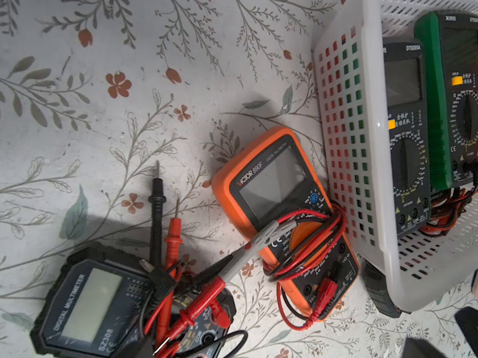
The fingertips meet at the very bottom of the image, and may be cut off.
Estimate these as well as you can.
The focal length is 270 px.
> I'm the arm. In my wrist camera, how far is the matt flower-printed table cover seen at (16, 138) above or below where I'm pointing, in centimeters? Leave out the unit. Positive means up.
+4.7
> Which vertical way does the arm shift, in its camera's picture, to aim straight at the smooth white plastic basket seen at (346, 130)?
up
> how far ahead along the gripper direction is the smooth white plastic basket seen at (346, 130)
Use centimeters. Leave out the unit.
16.9
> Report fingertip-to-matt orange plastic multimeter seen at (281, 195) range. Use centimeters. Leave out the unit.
13.6
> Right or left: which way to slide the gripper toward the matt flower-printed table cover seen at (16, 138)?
left
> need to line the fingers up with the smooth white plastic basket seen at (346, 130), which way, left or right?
right
